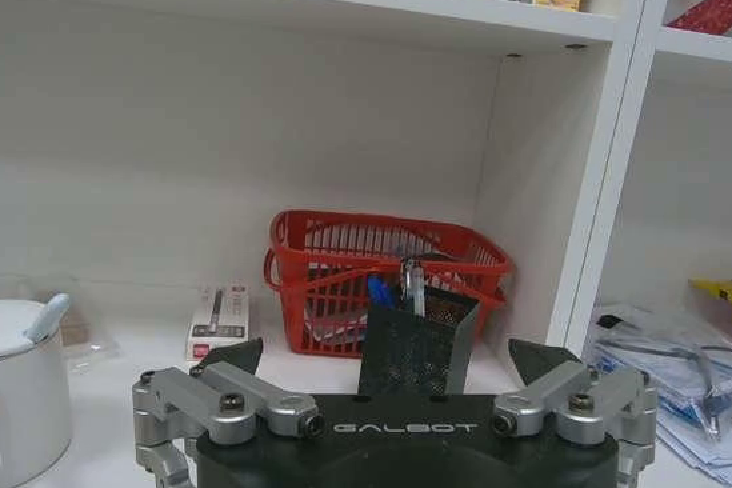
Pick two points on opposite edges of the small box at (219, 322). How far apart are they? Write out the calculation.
True size ~ 5.7 cm
Edges: (191, 322), (248, 322)
Size in pixels = 248 - 191 = 57 px
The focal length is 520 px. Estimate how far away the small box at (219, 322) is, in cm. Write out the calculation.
Distance = focal length * true size / size in pixels = 520 * 5.7 / 57 = 52.0 cm
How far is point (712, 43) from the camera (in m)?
0.418
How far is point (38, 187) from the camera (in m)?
0.609
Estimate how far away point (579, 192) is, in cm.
44.1
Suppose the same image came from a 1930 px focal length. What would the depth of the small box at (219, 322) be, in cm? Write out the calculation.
Distance = focal length * true size / size in pixels = 1930 * 5.7 / 57 = 193.0 cm
